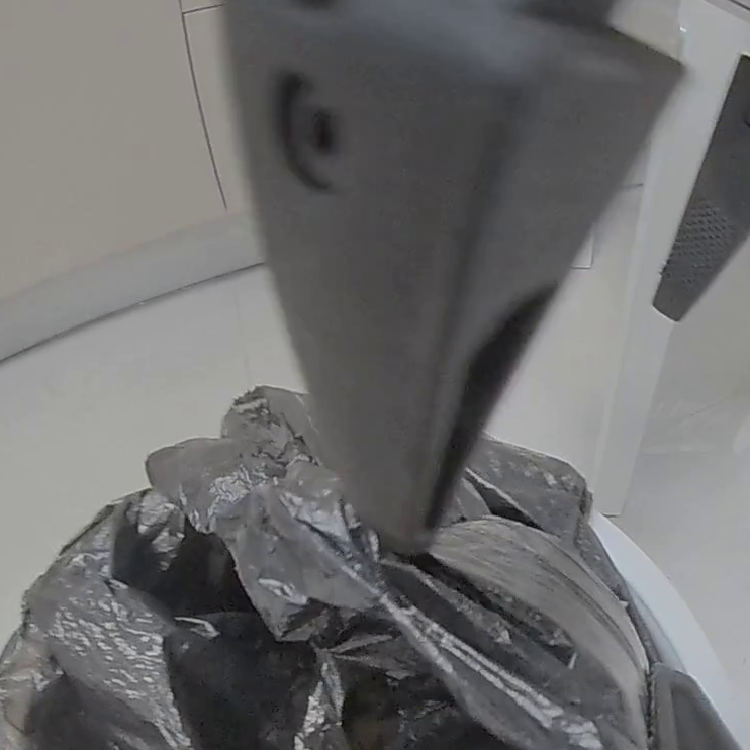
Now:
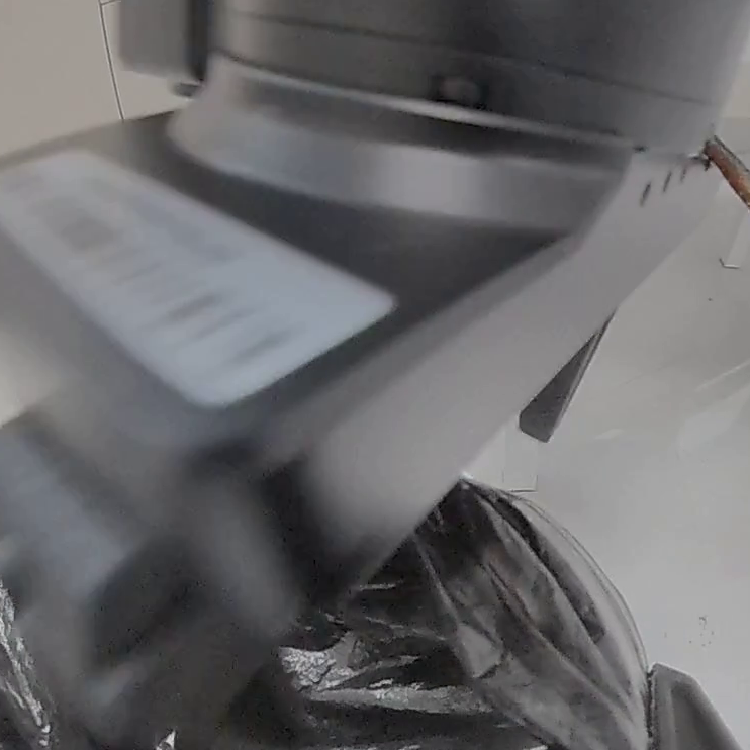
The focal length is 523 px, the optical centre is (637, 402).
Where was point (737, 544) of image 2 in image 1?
out of view
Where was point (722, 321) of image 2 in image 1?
out of view
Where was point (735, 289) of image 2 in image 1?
out of view
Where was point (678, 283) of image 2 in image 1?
out of view
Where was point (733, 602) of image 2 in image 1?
out of view
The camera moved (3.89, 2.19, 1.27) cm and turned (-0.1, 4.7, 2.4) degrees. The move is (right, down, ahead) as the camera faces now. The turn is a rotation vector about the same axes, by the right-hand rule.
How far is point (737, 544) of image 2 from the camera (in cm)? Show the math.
Match in image 1: out of view, so can't triangulate
Estimated depth ~ 45.4 cm
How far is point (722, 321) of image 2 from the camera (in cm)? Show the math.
Match in image 1: out of view, so can't triangulate
Estimated depth ~ 67.0 cm
